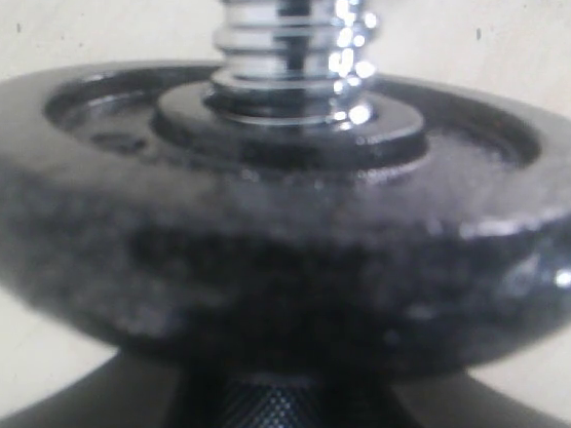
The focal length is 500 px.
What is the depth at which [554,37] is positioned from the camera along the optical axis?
0.210 meters

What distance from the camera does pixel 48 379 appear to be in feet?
0.576

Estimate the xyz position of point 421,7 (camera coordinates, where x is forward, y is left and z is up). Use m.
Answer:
(0.197, -0.053, 0.080)

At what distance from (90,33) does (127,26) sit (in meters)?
0.013

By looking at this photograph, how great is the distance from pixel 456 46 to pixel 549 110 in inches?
1.87

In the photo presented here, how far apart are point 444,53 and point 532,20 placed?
42 mm

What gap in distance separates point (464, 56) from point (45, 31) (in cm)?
15.5

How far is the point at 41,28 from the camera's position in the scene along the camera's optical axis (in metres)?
0.168

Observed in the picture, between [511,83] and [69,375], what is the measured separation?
0.659 feet

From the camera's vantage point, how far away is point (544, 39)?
0.687 ft

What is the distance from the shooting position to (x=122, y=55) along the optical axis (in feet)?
0.570

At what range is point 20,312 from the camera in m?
0.172

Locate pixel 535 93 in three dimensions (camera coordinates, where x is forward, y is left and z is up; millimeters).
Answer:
(208, -101, 49)

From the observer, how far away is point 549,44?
21.0 centimetres

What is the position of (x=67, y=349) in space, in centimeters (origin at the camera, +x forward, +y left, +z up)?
(17.6, 7.6, -4.7)

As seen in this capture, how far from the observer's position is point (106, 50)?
17.2 cm

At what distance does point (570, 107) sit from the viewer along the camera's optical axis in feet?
0.696
